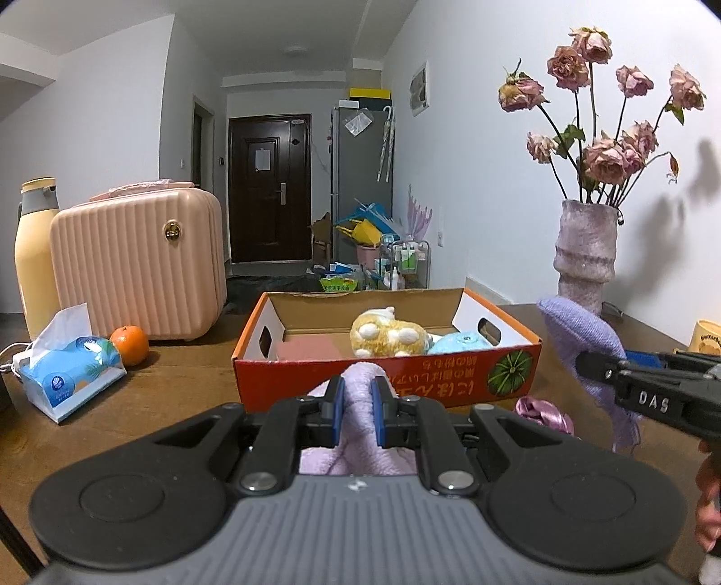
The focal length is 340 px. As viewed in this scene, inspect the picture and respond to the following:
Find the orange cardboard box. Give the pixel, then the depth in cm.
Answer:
[439, 381], 33.2 cm

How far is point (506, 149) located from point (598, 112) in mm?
543

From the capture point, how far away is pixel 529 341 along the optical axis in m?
0.361

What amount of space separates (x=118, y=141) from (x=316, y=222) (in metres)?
2.902

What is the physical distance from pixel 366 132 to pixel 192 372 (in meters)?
2.917

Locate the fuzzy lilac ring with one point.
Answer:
(361,405)

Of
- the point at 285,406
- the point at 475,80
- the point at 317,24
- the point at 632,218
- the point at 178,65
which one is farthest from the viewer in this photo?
the point at 317,24

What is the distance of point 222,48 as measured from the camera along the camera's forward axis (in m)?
2.748

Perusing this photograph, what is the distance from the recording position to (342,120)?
2.745m

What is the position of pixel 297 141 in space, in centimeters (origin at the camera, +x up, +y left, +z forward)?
(226.0, 86.7, 434.4)

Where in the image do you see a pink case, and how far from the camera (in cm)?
(135, 266), 42.6 cm

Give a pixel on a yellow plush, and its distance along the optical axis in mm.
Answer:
(389, 335), 426 mm

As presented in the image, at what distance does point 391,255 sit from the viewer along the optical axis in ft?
6.983

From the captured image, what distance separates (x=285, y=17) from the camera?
226.3cm

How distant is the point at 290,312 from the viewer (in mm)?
527

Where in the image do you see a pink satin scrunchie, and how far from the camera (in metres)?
[543, 412], 0.253 metres

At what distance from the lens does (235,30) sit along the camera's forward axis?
93.26 inches

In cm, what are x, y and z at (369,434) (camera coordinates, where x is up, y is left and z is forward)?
(-4.9, -0.4, 11.7)

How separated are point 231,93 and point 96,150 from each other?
2563mm

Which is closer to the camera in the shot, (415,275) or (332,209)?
(415,275)

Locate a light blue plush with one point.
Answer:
(460,343)

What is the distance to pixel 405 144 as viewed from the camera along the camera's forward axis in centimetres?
250.6

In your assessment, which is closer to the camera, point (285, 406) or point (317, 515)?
point (317, 515)
